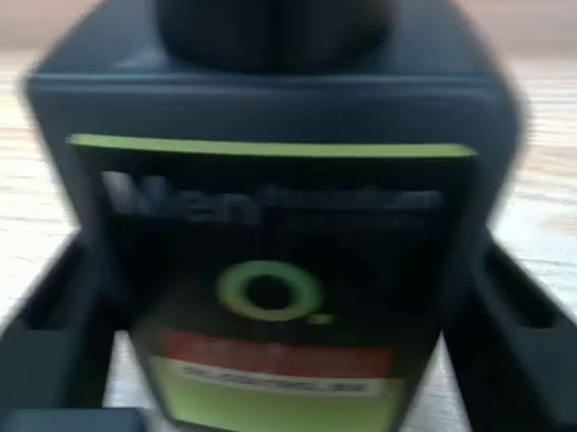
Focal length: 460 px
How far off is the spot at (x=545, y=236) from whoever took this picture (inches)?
7.3
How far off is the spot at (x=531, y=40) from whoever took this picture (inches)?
11.8
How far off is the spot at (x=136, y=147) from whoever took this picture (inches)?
2.5
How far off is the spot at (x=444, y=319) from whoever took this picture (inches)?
3.4
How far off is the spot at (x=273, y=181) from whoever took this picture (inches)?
2.6
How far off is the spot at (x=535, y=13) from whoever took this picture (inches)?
12.7
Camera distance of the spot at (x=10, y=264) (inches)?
7.0
